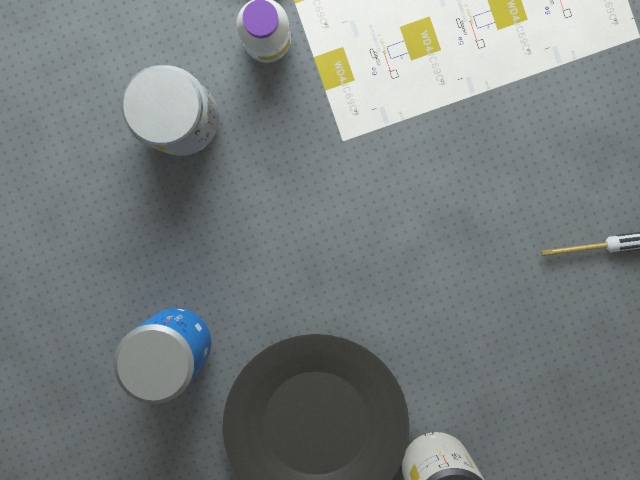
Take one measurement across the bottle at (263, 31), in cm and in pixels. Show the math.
Real size ≈ 4.5 cm
Endpoints: (237, 31), (289, 31)
Size in pixels = 289 - 237 = 52 px
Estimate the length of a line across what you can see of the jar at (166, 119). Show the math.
Real size ≈ 6.8 cm
Endpoints: (157, 149), (183, 70)
Size in pixels = sqrt((183 - 157)^2 + (149 - 70)^2) = 83 px
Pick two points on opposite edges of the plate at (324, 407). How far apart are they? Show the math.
Real size ≈ 17.0 cm
Endpoints: (225, 407), (406, 407)
Size in pixels = 406 - 225 = 181 px
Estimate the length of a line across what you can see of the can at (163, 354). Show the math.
Real size ≈ 6.2 cm
Endpoints: (136, 328), (190, 381)
Size in pixels = sqrt((190 - 136)^2 + (381 - 328)^2) = 76 px
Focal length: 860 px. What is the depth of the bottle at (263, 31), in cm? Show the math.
Depth = focal length * real size / size in pixels = 860 * 4.5 / 52 = 74.4 cm
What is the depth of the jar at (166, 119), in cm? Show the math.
Depth = focal length * real size / size in pixels = 860 * 6.8 / 83 = 70.5 cm
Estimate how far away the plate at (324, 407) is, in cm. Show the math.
Depth = focal length * real size / size in pixels = 860 * 17.0 / 181 = 80.8 cm
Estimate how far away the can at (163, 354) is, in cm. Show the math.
Depth = focal length * real size / size in pixels = 860 * 6.2 / 76 = 70.2 cm
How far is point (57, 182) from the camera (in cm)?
82.2
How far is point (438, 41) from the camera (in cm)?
81.6
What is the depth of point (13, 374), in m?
0.830
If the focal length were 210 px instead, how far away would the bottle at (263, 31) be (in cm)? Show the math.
Depth = focal length * real size / size in pixels = 210 * 4.5 / 52 = 18.2 cm
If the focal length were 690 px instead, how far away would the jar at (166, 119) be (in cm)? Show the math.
Depth = focal length * real size / size in pixels = 690 * 6.8 / 83 = 56.5 cm
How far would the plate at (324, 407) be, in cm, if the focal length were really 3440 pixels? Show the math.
Depth = focal length * real size / size in pixels = 3440 * 17.0 / 181 = 323.1 cm
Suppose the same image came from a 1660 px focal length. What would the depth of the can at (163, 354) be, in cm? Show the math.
Depth = focal length * real size / size in pixels = 1660 * 6.2 / 76 = 135.4 cm
